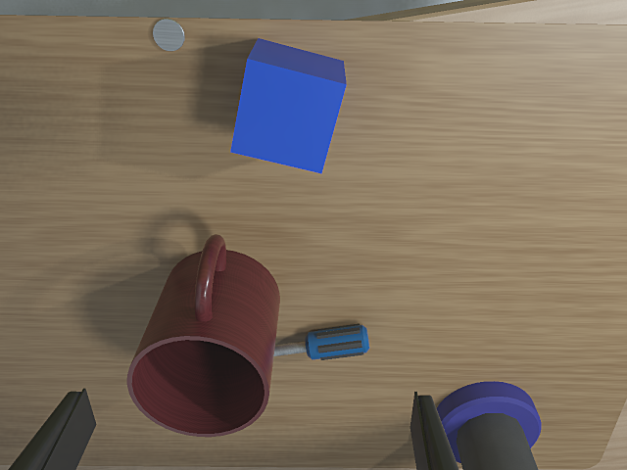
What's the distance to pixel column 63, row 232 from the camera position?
39.2 cm.

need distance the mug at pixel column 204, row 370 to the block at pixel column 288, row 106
21.7 cm.

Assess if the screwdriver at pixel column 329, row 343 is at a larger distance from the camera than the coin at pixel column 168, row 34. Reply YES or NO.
YES.

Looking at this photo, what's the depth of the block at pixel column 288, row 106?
28.9 cm.

